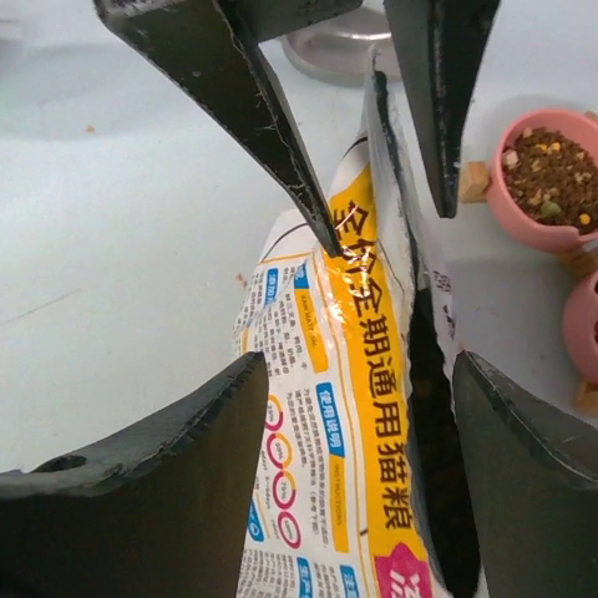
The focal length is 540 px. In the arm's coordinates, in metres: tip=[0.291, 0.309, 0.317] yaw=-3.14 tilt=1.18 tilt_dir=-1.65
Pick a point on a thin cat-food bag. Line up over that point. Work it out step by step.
Thin cat-food bag: pixel (336, 538)
Spot straight below the gripper: (321, 399)
Gap right in the picture ≈ 0.008 m
Gap up in the picture ≈ -0.060 m
Picture right, in the arm's axes = (cos(yaw), sin(yaw)) = (cos(-3.14), sin(-3.14)) = (-1.000, -0.002)
Picture up, in the arm's axes = (-sin(yaw), cos(yaw)) = (0.002, -1.000)
Move = gap right × picture right + gap up × picture up = 0.008 × (-1.000, -0.002) + (-0.060) × (0.002, -1.000) = (-0.008, 0.060) m
New position = tip + move = (0.291, 0.309) + (-0.008, 0.060) = (0.283, 0.369) m
Distance to move = √((-0.008)² + 0.060²) = 0.061 m
Lined up before the move (within 0.02 m)? 0.061 ≥ 0.02, so no
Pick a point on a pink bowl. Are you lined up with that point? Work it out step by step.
Pink bowl: pixel (557, 239)
Spot straight below the gripper: (321, 399)
Gap right in the picture ≈ 0.211 m
Gap up in the picture ≈ 0.152 m
Picture right, in the arm's axes = (cos(yaw), sin(yaw)) = (cos(-3.14), sin(-3.14)) = (-1.000, -0.002)
Picture up, in the arm's axes = (-sin(yaw), cos(yaw)) = (0.002, -1.000)
Move = gap right × picture right + gap up × picture up = 0.211 × (-1.000, -0.002) + 0.152 × (0.002, -1.000) = (-0.211, -0.152) m
New position = tip + move = (0.291, 0.309) + (-0.211, -0.152) = (0.080, 0.157) m
Distance to move = √((-0.211)² + (-0.152)²) = 0.260 m
Lined up (within 0.02 m)? 0.260 ≥ 0.02, so no
